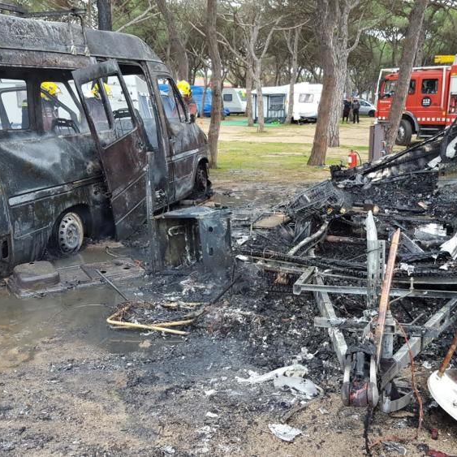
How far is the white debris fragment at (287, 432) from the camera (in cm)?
303.7
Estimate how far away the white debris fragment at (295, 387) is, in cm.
352.3
